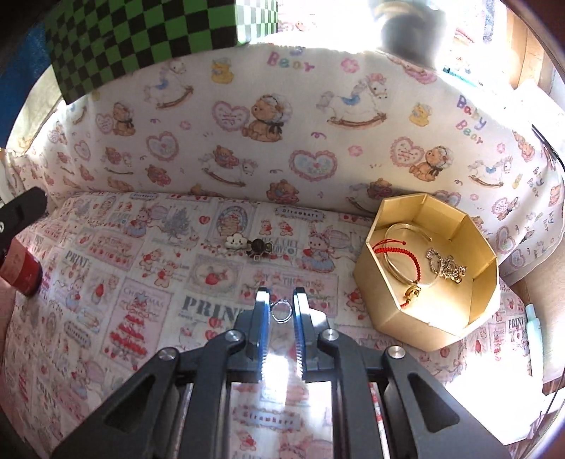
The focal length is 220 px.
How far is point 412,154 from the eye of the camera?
131 millimetres

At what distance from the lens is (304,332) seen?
3.25 inches

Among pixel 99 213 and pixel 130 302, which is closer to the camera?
pixel 130 302

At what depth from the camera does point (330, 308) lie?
144mm

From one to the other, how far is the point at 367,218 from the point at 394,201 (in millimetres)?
39

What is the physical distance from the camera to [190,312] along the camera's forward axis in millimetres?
139

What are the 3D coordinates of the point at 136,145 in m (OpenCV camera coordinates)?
(-0.135, -0.086, 0.155)

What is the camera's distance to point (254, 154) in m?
0.16

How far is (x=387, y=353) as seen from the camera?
0.06m

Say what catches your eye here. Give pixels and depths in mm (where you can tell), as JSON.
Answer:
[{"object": "bear-print cloth wall", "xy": [282, 141], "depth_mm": 144}, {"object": "gold octagonal box", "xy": [428, 272], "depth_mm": 151}, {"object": "white cloud charm", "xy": [235, 241], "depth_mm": 168}, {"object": "small silver ring", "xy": [281, 311]}, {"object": "dark charm", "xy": [257, 247], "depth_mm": 163}]

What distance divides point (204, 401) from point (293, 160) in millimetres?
156

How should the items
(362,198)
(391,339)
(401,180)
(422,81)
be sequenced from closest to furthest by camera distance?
1. (422,81)
2. (391,339)
3. (401,180)
4. (362,198)

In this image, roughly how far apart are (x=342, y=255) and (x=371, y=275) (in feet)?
0.14

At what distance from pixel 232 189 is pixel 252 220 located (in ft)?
0.12

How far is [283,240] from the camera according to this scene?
17.4cm

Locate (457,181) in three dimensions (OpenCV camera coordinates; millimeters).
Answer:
(152, -49, 136)

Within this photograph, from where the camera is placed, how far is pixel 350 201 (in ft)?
0.60

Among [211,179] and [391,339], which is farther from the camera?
[211,179]
